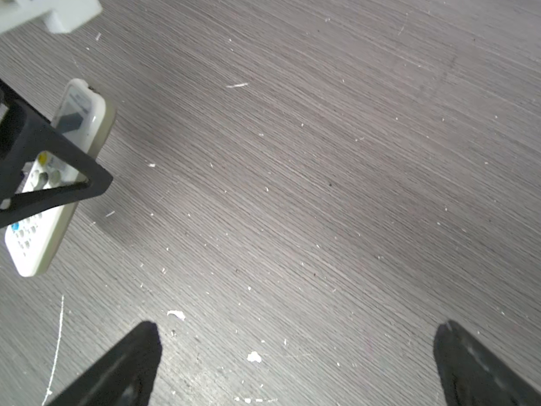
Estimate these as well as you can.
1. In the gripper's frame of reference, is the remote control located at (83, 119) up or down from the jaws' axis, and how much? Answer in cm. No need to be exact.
up 3 cm
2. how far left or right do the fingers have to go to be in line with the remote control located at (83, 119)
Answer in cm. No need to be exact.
left 14 cm
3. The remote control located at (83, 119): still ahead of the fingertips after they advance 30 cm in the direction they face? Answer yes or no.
no
